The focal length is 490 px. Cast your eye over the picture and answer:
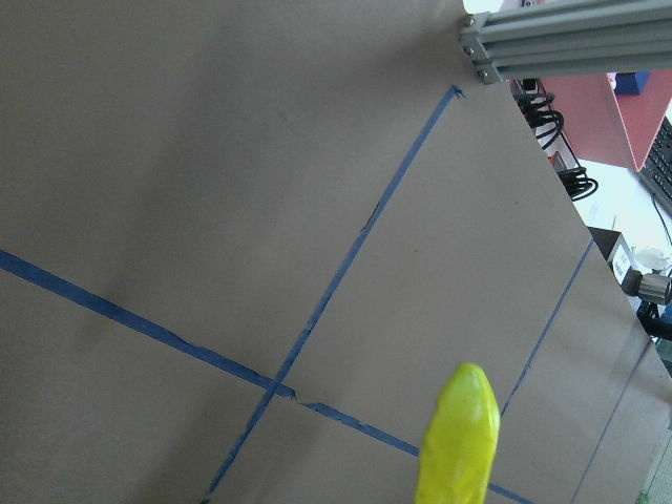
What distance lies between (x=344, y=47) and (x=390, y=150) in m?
0.10

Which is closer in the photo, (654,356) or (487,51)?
(487,51)

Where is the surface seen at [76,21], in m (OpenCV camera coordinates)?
(-0.153, -0.137, 0.286)

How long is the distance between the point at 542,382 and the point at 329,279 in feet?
1.55

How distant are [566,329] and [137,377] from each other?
2.112 ft

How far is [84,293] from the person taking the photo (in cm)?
32.1

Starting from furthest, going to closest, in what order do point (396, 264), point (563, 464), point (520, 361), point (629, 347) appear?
1. point (629, 347)
2. point (563, 464)
3. point (520, 361)
4. point (396, 264)

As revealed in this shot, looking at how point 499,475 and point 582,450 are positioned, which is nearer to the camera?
point 499,475

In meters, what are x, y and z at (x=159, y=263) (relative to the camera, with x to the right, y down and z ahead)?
(-0.126, 0.006, 0.347)

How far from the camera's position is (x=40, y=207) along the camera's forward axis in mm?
295

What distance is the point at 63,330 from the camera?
0.32 metres

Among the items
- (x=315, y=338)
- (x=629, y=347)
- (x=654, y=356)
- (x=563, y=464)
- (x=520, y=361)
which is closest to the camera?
(x=315, y=338)

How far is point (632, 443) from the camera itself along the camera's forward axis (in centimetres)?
108.0

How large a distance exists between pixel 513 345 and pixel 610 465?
574 mm

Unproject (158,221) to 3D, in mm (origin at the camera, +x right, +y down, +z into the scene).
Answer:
(-124, -24, 340)

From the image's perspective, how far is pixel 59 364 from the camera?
0.32m

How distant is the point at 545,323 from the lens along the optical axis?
714 millimetres

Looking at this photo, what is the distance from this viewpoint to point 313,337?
44.9 cm

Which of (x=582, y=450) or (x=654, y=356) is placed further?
(x=654, y=356)

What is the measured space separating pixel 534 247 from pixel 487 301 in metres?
0.11

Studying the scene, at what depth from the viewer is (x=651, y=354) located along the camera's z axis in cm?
102.7

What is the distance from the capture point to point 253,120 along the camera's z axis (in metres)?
0.37

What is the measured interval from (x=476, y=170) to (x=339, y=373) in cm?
26.5
